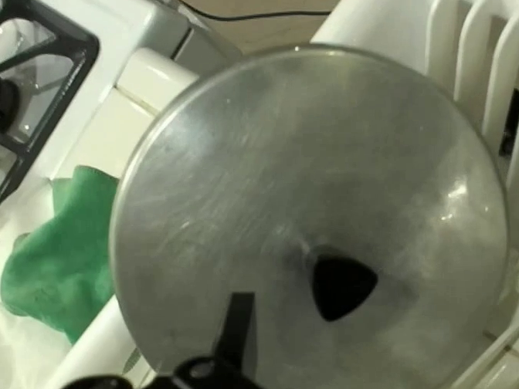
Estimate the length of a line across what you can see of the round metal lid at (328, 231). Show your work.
Actual span ≈ 15.0 cm
Opposite edges: (125, 172), (501, 281)
Span in pixels = √((501 − 125)² + (281 − 172)²) = 391 px
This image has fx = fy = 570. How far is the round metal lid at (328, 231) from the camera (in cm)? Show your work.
Depth = focal length × actual span ÷ span in pixels = 570 × 15.0 ÷ 391 = 21.9 cm
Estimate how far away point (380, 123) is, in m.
0.21
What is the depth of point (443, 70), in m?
0.23
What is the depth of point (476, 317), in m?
0.23
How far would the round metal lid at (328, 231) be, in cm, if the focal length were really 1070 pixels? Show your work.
Depth = focal length × actual span ÷ span in pixels = 1070 × 15.0 ÷ 391 = 41.0 cm
